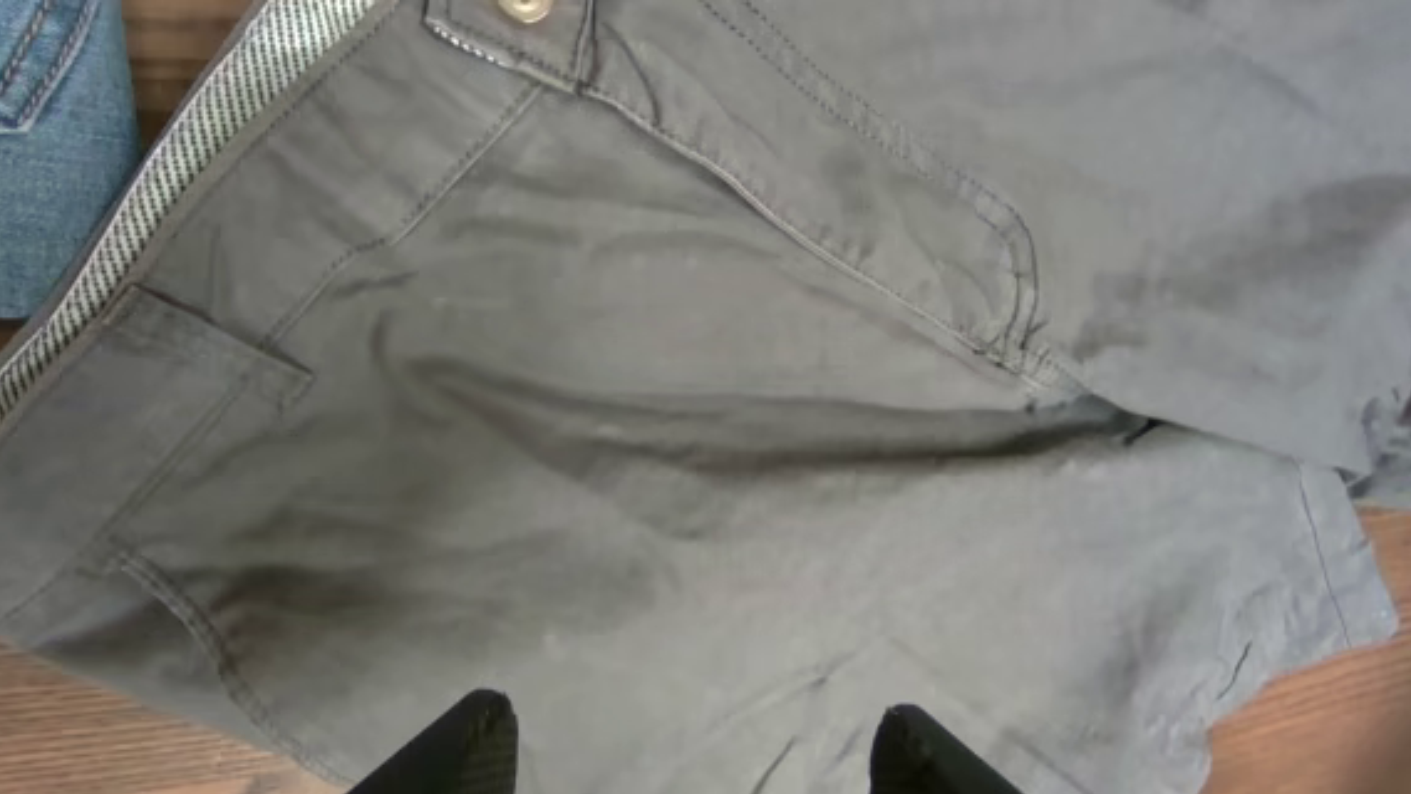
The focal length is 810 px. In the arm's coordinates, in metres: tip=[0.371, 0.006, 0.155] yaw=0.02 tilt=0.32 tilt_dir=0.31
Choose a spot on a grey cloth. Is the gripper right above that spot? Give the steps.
Grey cloth: pixel (616, 380)
Spot straight below the gripper: (531, 375)
Gap right in the image ≈ 0.026 m
Gap up in the image ≈ -0.004 m
Image right, in the arm's axes = (cos(yaw), sin(yaw)) = (cos(0.02), sin(0.02)) = (1.000, 0.020)
Image up, in the arm's axes = (-sin(yaw), cos(yaw)) = (-0.020, 1.000)
Move = gap right · image right + gap up · image up = 0.026 · (1.000, 0.020) + (-0.004) · (-0.020, 1.000) = (0.026, -0.003) m
Target = tip + move = (0.371, 0.006) + (0.026, -0.003) = (0.397, 0.003) m
Distance to move = √(0.026² + (-0.003)²) = 0.026 m
Lined up (within 0.02 m)? 0.026 ≥ 0.02, so no
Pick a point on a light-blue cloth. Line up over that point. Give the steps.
Light-blue cloth: pixel (21, 140)
Spot straight below the gripper: (531, 375)
Gap right in the image ≈ -0.103 m
Gap up in the image ≈ 0.065 m
Image right, in the arm's axes = (cos(yaw), sin(yaw)) = (cos(0.02), sin(0.02)) = (1.000, 0.020)
Image up, in the arm's axes = (-sin(yaw), cos(yaw)) = (-0.020, 1.000)
Move = gap right · image right + gap up · image up = -0.103 · (1.000, 0.020) + 0.065 · (-0.020, 1.000) = (-0.104, 0.063) m
Target = tip + move = (0.371, 0.006) + (-0.104, 0.063) = (0.267, 0.069) m
Distance to move = √((-0.104)² + 0.063²) = 0.122 m
Lined up before the move (within 0.02 m)? 0.122 ≥ 0.02, so no
